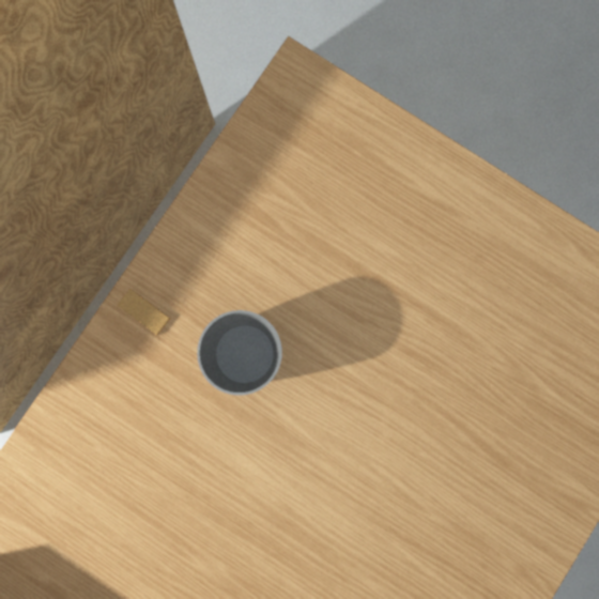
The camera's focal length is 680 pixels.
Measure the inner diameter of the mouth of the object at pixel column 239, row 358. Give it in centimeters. 11.4
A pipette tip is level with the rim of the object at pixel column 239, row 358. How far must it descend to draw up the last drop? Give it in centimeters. 9.6
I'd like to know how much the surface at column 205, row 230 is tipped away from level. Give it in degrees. 0
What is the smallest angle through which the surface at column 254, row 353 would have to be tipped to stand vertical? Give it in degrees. 90
